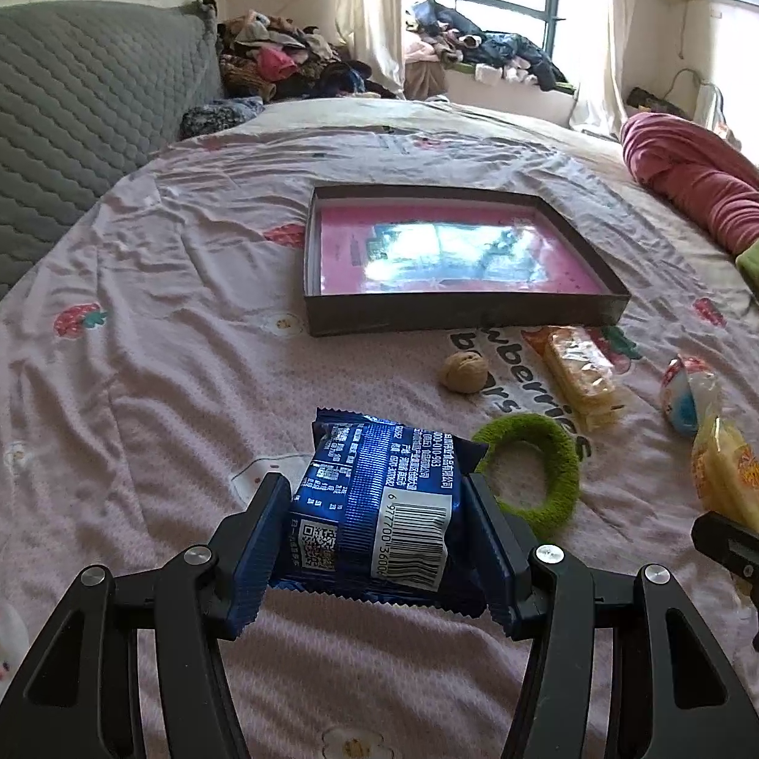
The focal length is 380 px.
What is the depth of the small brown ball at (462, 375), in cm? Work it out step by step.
Physical size: about 2.9 cm
Edges: (458, 392), (470, 351)
Size in the image = sqrt((470 - 458)^2 + (392 - 351)^2) = 43 px
Distance = focal length * physical size / size in the image = 380 * 2.9 / 43 = 25.6 cm
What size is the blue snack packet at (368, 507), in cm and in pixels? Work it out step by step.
Physical size: about 5.2 cm
Edges: (292, 496), (464, 522)
Size in the image = sqrt((464 - 292)^2 + (522 - 496)^2) = 174 px
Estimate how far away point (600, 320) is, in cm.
31.0
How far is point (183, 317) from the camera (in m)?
0.287
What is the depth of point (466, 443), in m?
0.130
